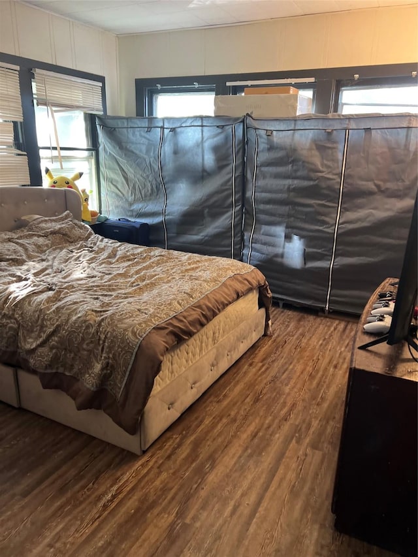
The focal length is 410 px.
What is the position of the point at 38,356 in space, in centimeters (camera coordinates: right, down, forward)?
(-89, 41, 215)

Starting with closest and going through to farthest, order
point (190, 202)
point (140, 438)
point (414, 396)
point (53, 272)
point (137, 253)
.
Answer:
point (414, 396)
point (140, 438)
point (53, 272)
point (137, 253)
point (190, 202)

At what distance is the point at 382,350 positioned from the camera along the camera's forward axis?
164 cm

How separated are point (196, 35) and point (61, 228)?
2.52m

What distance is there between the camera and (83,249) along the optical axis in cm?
345

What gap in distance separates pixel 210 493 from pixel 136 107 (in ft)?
14.2

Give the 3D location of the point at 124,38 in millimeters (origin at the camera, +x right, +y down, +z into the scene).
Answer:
(-962, -2733, 4676)

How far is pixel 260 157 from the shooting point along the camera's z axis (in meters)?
3.80

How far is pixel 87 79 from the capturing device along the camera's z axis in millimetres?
4406

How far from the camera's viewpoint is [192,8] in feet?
12.0

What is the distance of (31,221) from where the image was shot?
3.59 meters

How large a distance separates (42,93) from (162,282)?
2.51 metres

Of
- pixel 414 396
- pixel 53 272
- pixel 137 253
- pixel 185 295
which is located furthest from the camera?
pixel 137 253

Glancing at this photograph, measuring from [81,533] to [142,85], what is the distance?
4.52 meters

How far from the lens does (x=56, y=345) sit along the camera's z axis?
2.12 m

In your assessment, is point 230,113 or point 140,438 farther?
point 230,113

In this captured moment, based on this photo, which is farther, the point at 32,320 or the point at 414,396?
the point at 32,320

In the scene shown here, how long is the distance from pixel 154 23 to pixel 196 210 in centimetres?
193

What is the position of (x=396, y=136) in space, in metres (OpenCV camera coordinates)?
(1.48, -1.12, 3.25)

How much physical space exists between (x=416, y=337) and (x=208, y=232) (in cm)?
270

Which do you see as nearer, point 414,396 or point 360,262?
point 414,396

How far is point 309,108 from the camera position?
392 cm

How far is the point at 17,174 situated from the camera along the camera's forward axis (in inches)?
150
